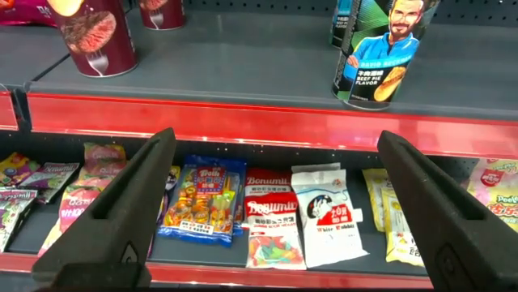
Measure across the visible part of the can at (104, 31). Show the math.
Actual size: about 6.4 cm
Endpoints: (66, 42), (127, 25)
Apparent size = sqrt((127 - 66)^2 + (42 - 25)^2) = 63 px
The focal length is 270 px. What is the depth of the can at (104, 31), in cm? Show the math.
Depth = focal length * actual size / apparent size = 270 * 6.4 / 63 = 27.4 cm
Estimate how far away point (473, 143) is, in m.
0.263
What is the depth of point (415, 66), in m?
0.342
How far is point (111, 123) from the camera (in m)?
0.275
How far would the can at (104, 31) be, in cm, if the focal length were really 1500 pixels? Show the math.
Depth = focal length * actual size / apparent size = 1500 * 6.4 / 63 = 152.4 cm
